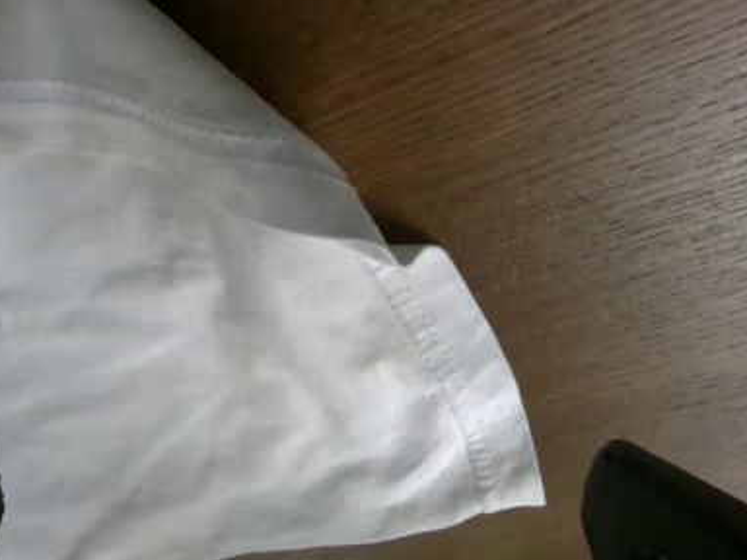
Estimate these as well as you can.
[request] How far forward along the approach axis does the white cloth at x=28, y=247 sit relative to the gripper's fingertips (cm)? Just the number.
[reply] 9.1
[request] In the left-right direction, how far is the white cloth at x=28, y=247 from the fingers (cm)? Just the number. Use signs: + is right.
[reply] -7.6
